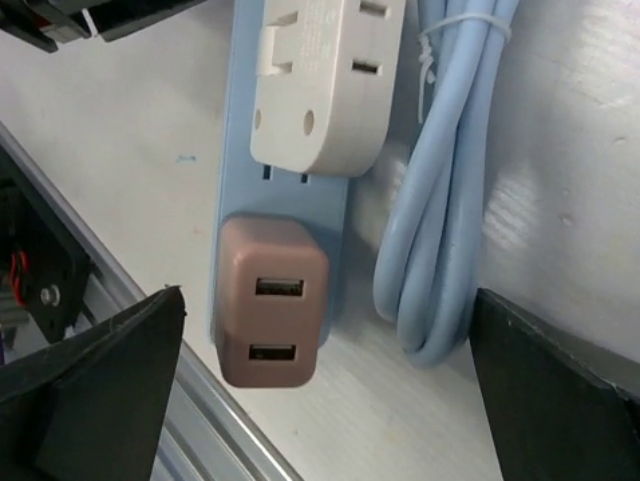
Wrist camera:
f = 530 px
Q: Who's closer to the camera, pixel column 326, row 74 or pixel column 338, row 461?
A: pixel column 326, row 74
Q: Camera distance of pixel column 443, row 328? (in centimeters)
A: 13.2 cm
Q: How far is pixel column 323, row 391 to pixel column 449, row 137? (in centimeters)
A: 12.5 cm
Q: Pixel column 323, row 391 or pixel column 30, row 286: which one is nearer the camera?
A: pixel column 323, row 391
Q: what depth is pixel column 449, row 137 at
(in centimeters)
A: 12.6 cm
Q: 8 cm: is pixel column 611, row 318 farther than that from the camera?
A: yep
